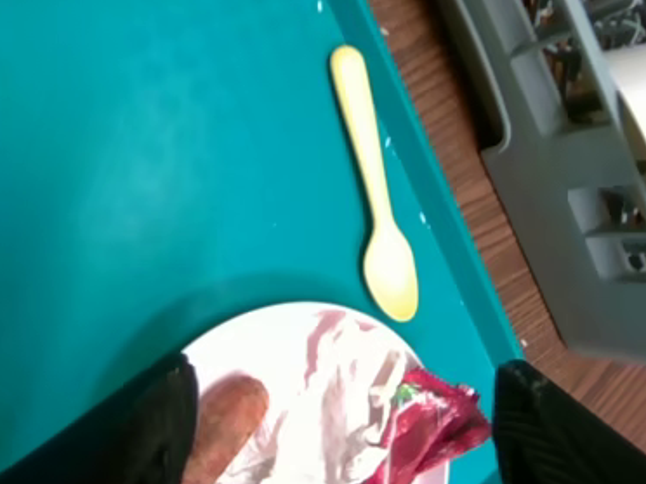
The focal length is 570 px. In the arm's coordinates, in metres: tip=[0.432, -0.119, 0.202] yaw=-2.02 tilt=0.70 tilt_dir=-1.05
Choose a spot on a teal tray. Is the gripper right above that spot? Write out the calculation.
Teal tray: at (77, 188)
Going straight down, the gripper lands at: (168, 285)
Gap right in the image ≈ -0.044 m
Gap up in the image ≈ 0.047 m
Image right, in the arm's axes = (cos(yaw), sin(yaw)) = (cos(-2.02), sin(-2.02)) = (-0.434, -0.901)
Image up, in the arm's axes = (-sin(yaw), cos(yaw)) = (0.901, -0.434)
Move = gap right × image right + gap up × image up = -0.044 × (-0.434, -0.901) + 0.047 × (0.901, -0.434) = (0.061, 0.019) m
Target = tip + move = (0.432, -0.119) + (0.061, 0.019) = (0.493, -0.100) m
Distance to move = √(0.061² + 0.019²) = 0.064 m
Lined up (within 0.02 m)? 0.064 ≥ 0.02, so no
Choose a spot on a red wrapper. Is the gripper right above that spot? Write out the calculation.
Red wrapper: at (436, 429)
Going straight down, the gripper lands at: (168, 285)
Gap right in the image ≈ 0.131 m
Gap up in the image ≈ -0.073 m
Image right, in the arm's axes = (cos(yaw), sin(yaw)) = (cos(-2.02), sin(-2.02)) = (-0.434, -0.901)
Image up, in the arm's axes = (-sin(yaw), cos(yaw)) = (0.901, -0.434)
Move = gap right × image right + gap up × image up = 0.131 × (-0.434, -0.901) + (-0.073) × (0.901, -0.434) = (-0.123, -0.086) m
Target = tip + move = (0.432, -0.119) + (-0.123, -0.086) = (0.309, -0.205) m
Distance to move = √((-0.123)² + (-0.086)²) = 0.150 m
Lined up (within 0.02 m)? 0.150 ≥ 0.02, so no
